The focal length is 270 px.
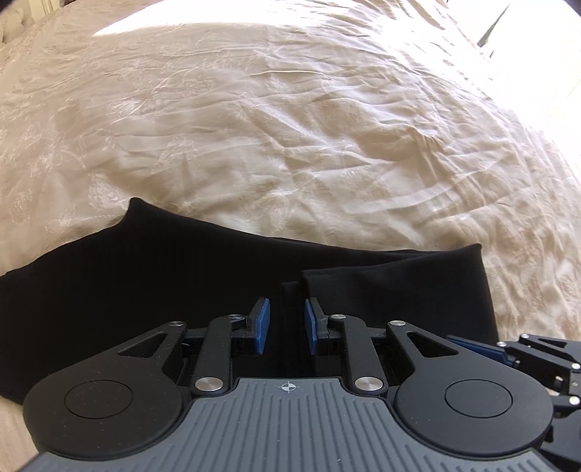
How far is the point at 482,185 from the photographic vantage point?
1.039 ft

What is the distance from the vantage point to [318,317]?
112 mm

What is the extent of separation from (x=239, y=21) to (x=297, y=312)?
2.010 feet

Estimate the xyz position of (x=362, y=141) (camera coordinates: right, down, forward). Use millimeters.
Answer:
(95, -129, 319)

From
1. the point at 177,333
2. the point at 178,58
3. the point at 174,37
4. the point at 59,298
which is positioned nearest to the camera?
the point at 177,333

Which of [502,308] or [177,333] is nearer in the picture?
[177,333]

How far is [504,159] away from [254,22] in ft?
1.903

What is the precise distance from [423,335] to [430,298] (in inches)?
6.22

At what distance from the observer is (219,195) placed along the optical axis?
0.262 m

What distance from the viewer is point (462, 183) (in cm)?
31.1

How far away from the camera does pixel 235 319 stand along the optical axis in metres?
0.101

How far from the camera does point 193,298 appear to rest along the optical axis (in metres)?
0.209

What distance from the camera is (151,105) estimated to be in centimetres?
30.7

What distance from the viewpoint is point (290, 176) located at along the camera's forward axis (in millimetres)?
282

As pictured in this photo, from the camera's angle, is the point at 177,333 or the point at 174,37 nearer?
the point at 177,333

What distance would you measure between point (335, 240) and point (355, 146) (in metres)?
0.136

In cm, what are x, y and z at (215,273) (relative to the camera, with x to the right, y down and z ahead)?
(-6.1, 2.6, 21.7)

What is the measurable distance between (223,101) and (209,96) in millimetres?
26

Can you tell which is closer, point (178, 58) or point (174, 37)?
point (178, 58)

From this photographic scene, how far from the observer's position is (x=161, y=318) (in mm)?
199

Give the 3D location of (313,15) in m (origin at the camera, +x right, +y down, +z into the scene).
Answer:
(0.064, -0.577, 0.504)

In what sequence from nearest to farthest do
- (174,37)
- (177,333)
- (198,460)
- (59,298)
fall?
(198,460) < (177,333) < (59,298) < (174,37)

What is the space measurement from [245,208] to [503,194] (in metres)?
0.381
